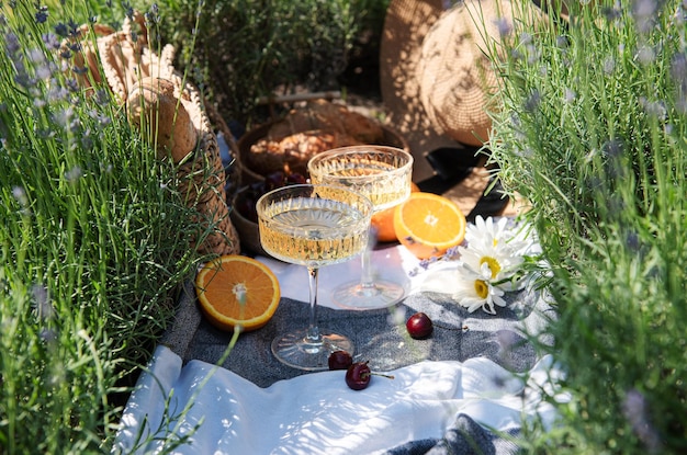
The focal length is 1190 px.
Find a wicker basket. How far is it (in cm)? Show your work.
Location: (262, 133)
Edge pixels: (238, 155), (403, 137)
Apparent size = √((403 − 238)² + (155 − 137)²) = 166 px
True size ≈ 19.4 cm
Depth = focal length × true size ÷ apparent size = 1190 × 19.4 ÷ 166 = 139.1 cm
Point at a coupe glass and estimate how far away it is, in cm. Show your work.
Location: (313, 246)
Edge pixels: (308, 368), (315, 184)
Apparent size = √((315 − 308)² + (368 − 184)²) = 184 px
True size ≈ 16.0 cm
Depth = focal length × true size ÷ apparent size = 1190 × 16.0 ÷ 184 = 103.5 cm
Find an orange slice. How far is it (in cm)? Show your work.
Location: (237, 293)
Edge pixels: (195, 281), (278, 304)
Apparent size = √((278 − 195)² + (304 − 281)²) = 86 px
True size ≈ 7.7 cm
Depth = focal length × true size ÷ apparent size = 1190 × 7.7 ÷ 86 = 106.5 cm
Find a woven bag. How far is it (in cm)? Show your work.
Location: (187, 97)
Edge pixels: (108, 29), (237, 252)
Apparent size = √((237 − 108)² + (252 − 29)²) = 258 px
True size ≈ 23.8 cm
Depth = focal length × true size ÷ apparent size = 1190 × 23.8 ÷ 258 = 109.8 cm
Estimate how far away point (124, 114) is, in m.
0.998
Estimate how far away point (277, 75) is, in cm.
150.1
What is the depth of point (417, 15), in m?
1.537
